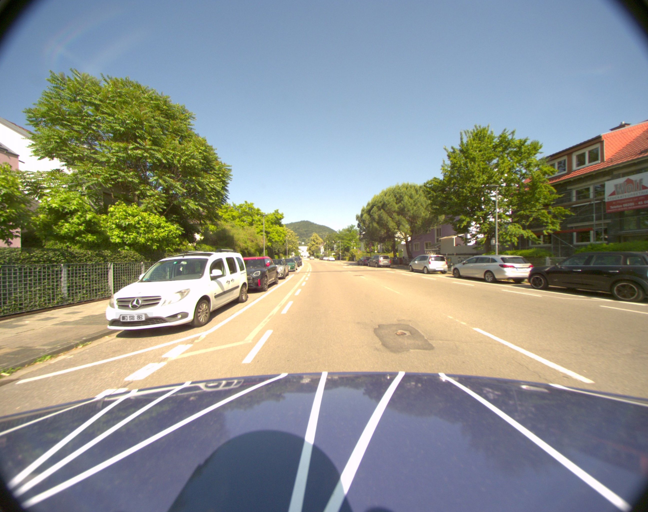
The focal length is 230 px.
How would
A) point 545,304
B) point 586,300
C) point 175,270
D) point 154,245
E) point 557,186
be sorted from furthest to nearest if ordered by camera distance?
point 557,186 > point 154,245 > point 586,300 > point 545,304 > point 175,270

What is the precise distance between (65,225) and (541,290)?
17.4 m

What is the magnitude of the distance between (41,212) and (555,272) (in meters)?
17.7

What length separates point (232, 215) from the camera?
3031 cm

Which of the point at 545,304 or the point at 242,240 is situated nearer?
the point at 545,304

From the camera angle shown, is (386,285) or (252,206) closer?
(386,285)

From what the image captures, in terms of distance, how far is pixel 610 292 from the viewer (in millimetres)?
7344

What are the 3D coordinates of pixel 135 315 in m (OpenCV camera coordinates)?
(-3.81, 1.14, 4.56)

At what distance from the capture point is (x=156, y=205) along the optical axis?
11618 millimetres

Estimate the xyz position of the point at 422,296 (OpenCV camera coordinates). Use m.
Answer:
(3.84, 1.48, 8.98)

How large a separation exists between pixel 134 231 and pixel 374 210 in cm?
2456

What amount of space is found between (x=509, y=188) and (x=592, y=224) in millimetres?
6353

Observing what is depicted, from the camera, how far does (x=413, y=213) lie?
2651 cm

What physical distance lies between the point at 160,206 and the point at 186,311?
9.89 m

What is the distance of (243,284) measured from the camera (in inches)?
311

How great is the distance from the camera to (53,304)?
261 inches

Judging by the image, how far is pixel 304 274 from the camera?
1994 centimetres

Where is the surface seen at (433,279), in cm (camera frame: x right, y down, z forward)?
(697, 135, 1461)

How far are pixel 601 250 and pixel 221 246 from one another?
23864 millimetres

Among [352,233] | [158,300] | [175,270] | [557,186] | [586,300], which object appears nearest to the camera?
[158,300]

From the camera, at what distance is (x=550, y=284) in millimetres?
9112

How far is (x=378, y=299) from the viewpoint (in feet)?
27.7
